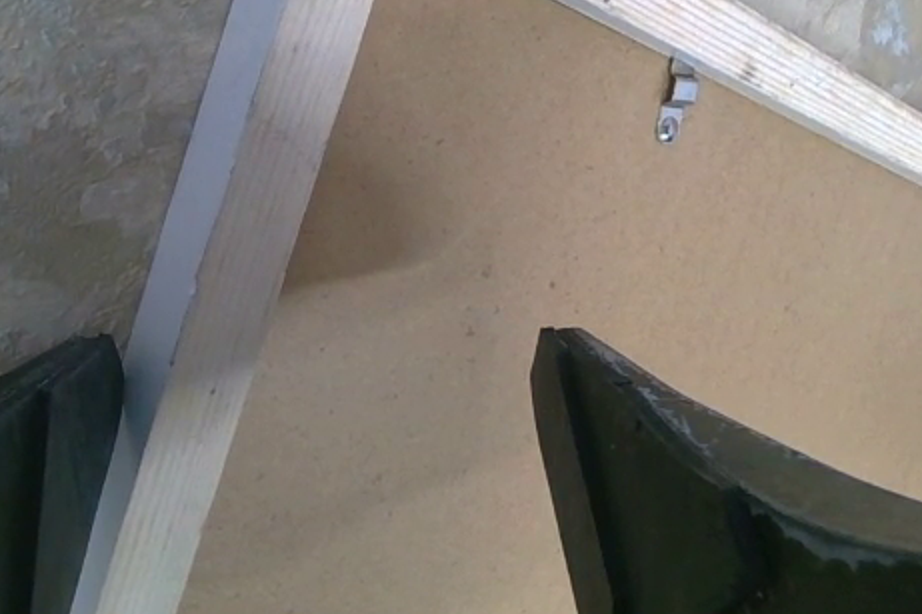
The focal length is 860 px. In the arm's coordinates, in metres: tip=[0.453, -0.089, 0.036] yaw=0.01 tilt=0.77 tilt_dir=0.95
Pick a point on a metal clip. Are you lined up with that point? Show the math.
Metal clip: pixel (681, 95)
Spot straight below the gripper: (292, 323)
Error right in the image ≈ 0.096 m
Error up in the image ≈ 0.038 m
Image right, in the arm's axes = (cos(yaw), sin(yaw)) = (cos(0.01), sin(0.01)) = (1.000, 0.010)
Image up, in the arm's axes = (-sin(yaw), cos(yaw)) = (-0.010, 1.000)
Move = error right × image right + error up × image up = 0.096 × (1.000, 0.010) + 0.038 × (-0.010, 1.000) = (0.096, 0.039) m
Target = tip + move = (0.453, -0.089) + (0.096, 0.039) = (0.549, -0.050) m
Length of the move = √(0.096² + 0.039²) = 0.104 m
Lined up (within 0.02 m)? 0.104 ≥ 0.02, so no
